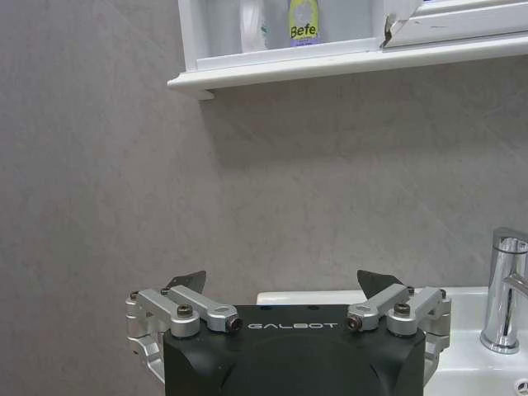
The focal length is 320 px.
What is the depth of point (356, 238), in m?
0.579
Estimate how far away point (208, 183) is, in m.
0.599
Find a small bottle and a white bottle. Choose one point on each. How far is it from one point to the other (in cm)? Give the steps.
Small bottle: pixel (303, 16), depth ≈ 46.2 cm
White bottle: pixel (253, 26), depth ≈ 47.1 cm
Offset in the image plane ≈ 7.2 cm
Depth offset = 47.1 - 46.2 = 0.9 cm
Total distance = √(offset in the image plane² + depth offset²) = √(7.2² + 0.9²) = 7.3 cm
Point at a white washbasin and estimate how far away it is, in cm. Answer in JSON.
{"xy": [472, 370], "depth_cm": 46.8}
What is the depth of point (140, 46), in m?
0.572
